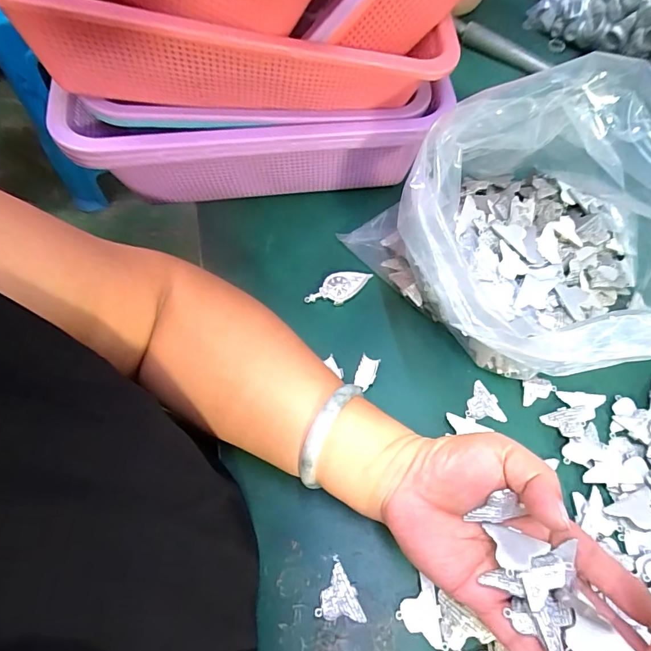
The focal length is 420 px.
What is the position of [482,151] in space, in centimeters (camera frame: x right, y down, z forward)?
(11.6, -12.5, 30.0)

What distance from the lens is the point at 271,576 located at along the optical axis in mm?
263

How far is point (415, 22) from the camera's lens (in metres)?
0.305

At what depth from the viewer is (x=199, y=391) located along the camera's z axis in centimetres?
25.9

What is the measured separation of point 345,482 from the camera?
23.6 centimetres

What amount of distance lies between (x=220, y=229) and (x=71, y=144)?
0.388ft

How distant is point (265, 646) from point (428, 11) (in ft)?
1.419

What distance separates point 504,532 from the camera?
21.3cm

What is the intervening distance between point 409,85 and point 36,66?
3.453 ft

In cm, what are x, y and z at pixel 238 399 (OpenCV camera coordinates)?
(-5.0, 4.5, 25.2)

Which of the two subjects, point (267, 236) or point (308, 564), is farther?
point (267, 236)

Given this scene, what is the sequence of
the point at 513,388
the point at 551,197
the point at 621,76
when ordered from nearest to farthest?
the point at 621,76
the point at 513,388
the point at 551,197

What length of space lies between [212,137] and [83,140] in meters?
0.085

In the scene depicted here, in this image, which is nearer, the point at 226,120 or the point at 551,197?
the point at 226,120

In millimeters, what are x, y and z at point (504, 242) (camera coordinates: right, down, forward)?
(145, -65, 325)

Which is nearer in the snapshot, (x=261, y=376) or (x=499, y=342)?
(x=499, y=342)

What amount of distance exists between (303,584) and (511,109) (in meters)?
0.330

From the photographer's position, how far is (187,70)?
0.953 ft

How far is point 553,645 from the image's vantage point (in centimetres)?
18.0

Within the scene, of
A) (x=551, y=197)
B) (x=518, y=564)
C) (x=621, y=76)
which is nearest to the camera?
(x=518, y=564)

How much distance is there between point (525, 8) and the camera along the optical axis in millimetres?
559

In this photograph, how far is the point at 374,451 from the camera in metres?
0.236

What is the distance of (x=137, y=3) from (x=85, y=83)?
72 mm
